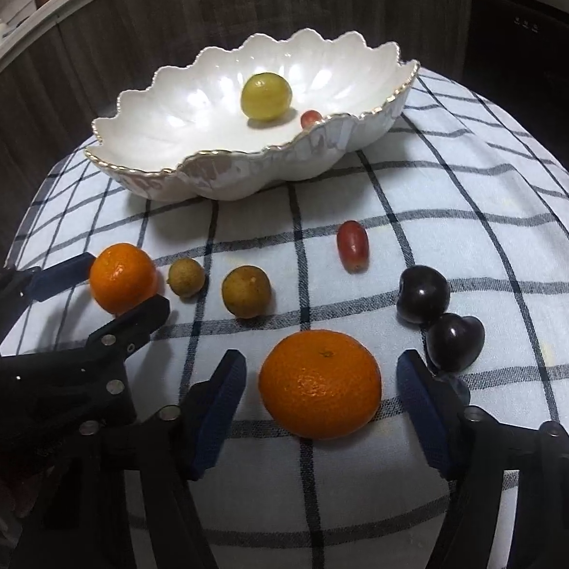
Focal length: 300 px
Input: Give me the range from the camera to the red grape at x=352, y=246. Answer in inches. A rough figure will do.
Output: 6 in
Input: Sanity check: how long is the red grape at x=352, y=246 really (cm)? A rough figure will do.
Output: 3 cm
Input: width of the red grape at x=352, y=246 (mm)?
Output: 17 mm
